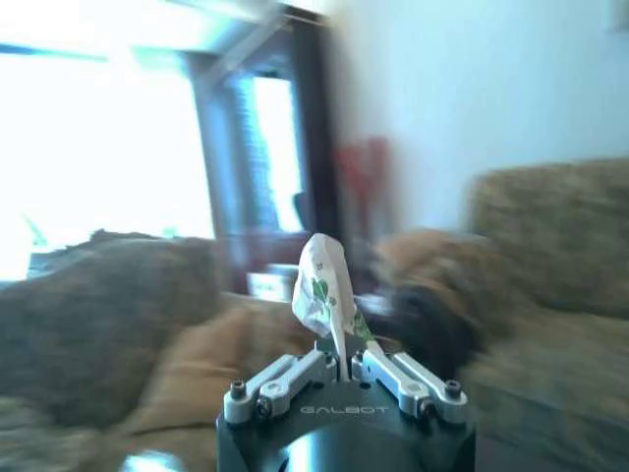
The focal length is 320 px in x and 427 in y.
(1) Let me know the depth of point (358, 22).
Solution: 2.49 m.
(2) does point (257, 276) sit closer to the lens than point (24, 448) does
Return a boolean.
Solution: False
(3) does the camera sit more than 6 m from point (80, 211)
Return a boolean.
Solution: False
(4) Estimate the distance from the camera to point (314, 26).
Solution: The camera is 2.60 m from point (314, 26).
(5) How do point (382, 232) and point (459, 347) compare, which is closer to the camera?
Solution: I'd say point (459, 347).
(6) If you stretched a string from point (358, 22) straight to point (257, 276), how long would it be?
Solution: My estimate is 1.70 m.
